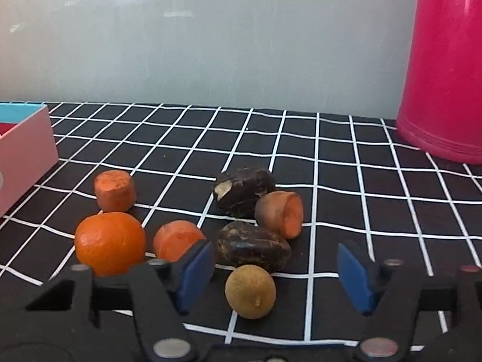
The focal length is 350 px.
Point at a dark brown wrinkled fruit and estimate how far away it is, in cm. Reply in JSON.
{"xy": [241, 242], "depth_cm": 18.0}
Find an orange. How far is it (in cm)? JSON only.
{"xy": [110, 242], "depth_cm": 16.6}
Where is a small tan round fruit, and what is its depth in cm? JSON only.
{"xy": [249, 287], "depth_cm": 16.4}
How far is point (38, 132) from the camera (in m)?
0.255
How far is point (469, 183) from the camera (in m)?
0.296
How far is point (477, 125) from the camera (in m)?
0.314
